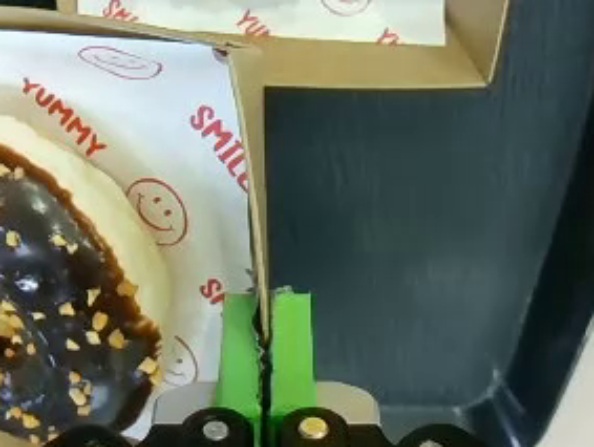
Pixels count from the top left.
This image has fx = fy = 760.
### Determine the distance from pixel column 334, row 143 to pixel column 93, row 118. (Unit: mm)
Just about 146 millimetres.

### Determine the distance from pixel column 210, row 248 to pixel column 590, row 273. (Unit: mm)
Just about 196 millimetres.

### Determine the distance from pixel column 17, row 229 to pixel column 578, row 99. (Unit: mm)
Just about 211 millimetres.

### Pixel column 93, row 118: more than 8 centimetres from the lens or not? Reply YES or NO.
YES.

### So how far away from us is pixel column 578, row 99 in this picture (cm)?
27.0 centimetres, roughly.

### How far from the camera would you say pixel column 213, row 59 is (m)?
It's roughly 0.133 metres from the lens.

